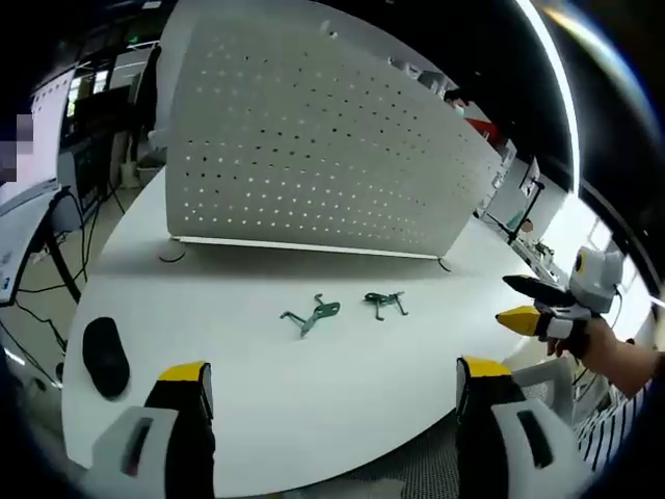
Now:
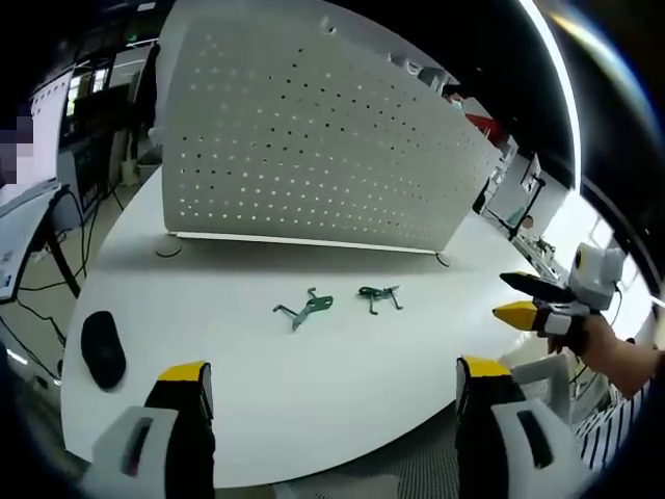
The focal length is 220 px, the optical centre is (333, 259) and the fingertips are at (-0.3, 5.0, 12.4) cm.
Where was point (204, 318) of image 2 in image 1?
[209, 324]
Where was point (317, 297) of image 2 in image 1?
[324, 304]
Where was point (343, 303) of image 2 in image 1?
[350, 309]
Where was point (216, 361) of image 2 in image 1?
[219, 365]
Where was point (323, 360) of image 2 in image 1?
[331, 366]
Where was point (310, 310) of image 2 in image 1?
[317, 317]
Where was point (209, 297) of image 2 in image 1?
[214, 303]
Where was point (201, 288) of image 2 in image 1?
[206, 294]
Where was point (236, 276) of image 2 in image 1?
[241, 281]
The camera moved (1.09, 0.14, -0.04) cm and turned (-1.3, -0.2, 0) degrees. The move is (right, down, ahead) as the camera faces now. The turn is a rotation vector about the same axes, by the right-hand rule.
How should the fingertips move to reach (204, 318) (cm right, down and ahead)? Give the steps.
Match in image 1: (209, 324)
Lens distortion: too large to triangulate
Depth ≈ 24.4 cm
Right of the camera ≈ -16.8 cm
Down from the camera ≈ 7.7 cm
Offset = (right, down, depth) - fingertips = (-16.8, 7.7, 24.4) - (-0.3, 5.0, 12.4) = (-16.5, 2.7, 12.0) cm
Would the fingertips close on that exact spot? no
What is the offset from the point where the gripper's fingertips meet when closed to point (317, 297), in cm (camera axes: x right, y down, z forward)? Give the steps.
Match in image 1: (324, 304)
Lens distortion: small
Corrected for the turn = (324, 304) rotated by (1.3, 0.2, 0) degrees = (325, 299)
Shift in x = 325 - 317 = 8 px, too small to triangulate
Depth ≈ 31.2 cm
Right of the camera = (x - centre x) * depth / focal length = (317 - 333) * 31.2 / 220 = -2.3 cm
Down from the camera = (y - centre y) * depth / focal length = (297 - 259) * 31.2 / 220 = 5.4 cm
Offset = (right, down, depth) - fingertips = (-2.3, 5.4, 31.2) - (-0.3, 5.0, 12.4) = (-2.0, 0.4, 18.8) cm
Would the fingertips close on that exact spot? no
